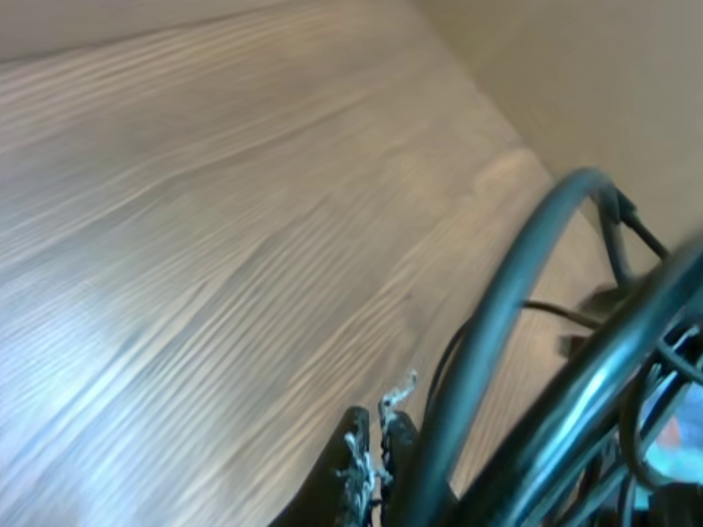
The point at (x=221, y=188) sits 49.6cm from the camera.
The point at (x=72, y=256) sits 39.5cm from the camera.
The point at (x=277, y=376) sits 44.1cm from the camera.
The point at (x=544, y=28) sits 78.5cm from the camera.
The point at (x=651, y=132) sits 77.0cm from the camera.
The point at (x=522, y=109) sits 87.3cm from the camera.
